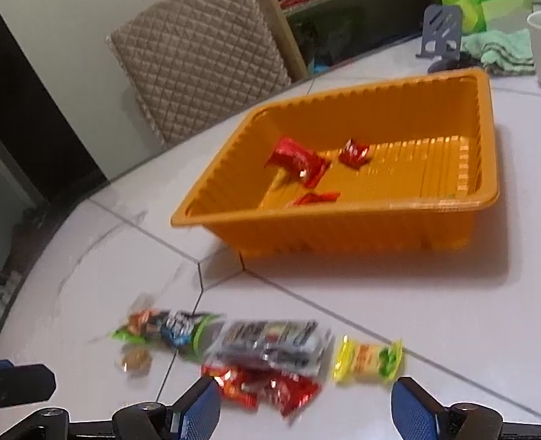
From the lens, point x=313, y=399 is about 28.3 centimeters away.
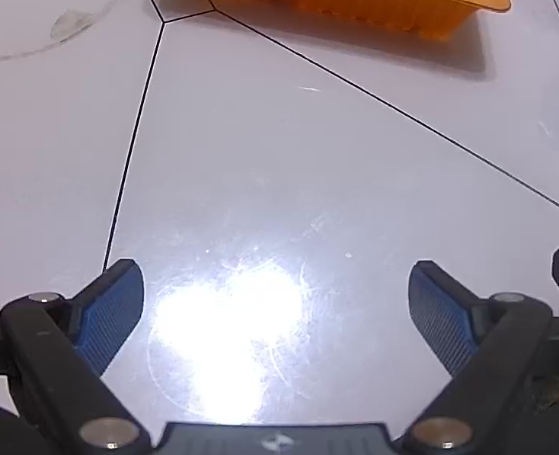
From the lens, point x=212, y=62 is about 41.1 centimeters away.
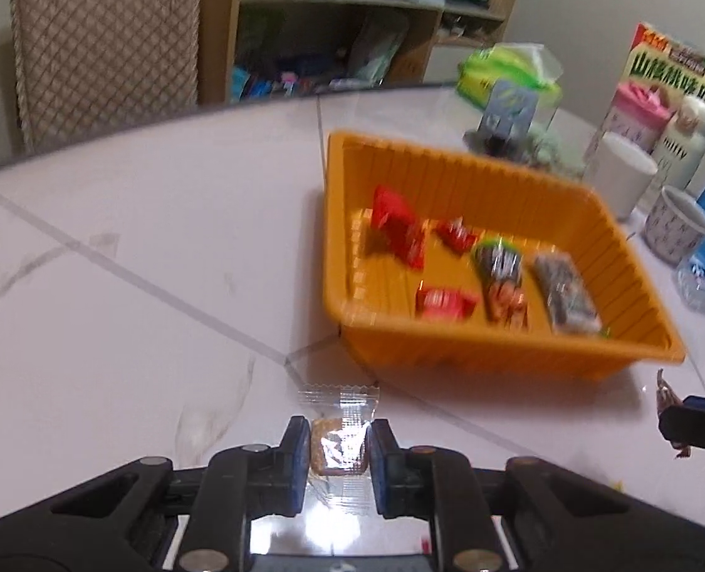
From the lens, point x=130, y=180 is about 40.1 centimeters away.
